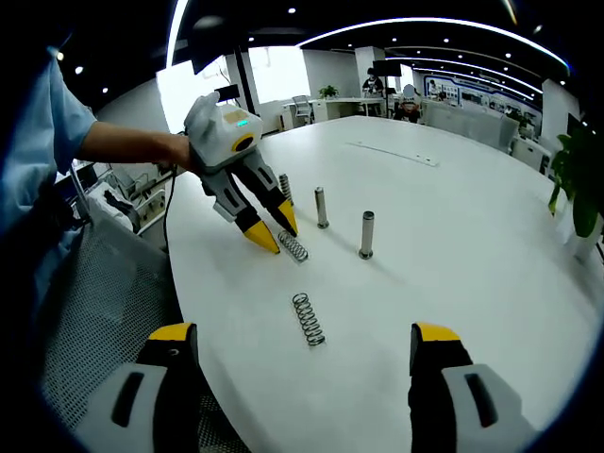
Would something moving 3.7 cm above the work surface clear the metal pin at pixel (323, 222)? No
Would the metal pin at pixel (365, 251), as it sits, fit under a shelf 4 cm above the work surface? No
